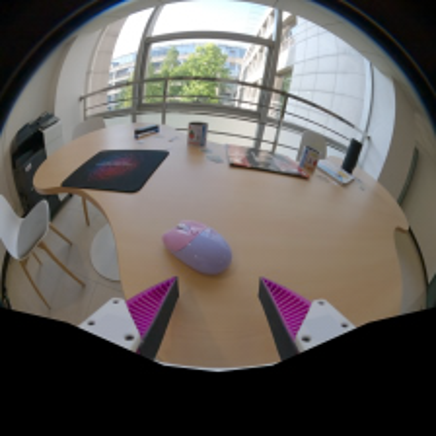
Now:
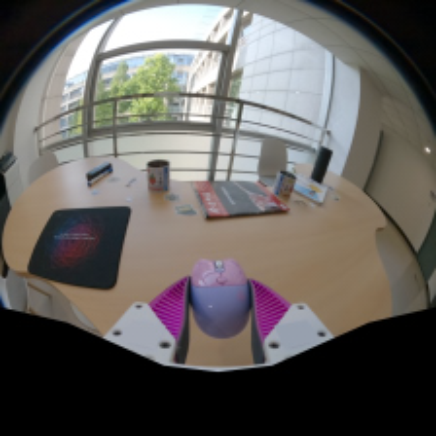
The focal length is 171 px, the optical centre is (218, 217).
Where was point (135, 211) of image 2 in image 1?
[172, 154]
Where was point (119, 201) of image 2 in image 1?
[160, 147]
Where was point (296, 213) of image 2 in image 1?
[317, 184]
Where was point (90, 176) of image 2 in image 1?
[138, 131]
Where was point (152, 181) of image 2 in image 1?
[191, 136]
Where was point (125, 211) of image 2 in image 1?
[163, 153]
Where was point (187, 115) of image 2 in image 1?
[234, 101]
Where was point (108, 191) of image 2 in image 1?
[152, 142]
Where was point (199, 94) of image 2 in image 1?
[246, 83]
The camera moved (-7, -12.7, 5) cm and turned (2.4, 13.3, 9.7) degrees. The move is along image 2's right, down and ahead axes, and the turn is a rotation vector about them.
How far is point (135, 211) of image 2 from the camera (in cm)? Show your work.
Match in image 1: (172, 154)
Lens distortion: too large to triangulate
Depth by eye ≈ 41.2 cm
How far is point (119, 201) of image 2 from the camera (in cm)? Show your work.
Match in image 1: (160, 147)
Lens distortion: too large to triangulate
Depth by eye ≈ 43.7 cm
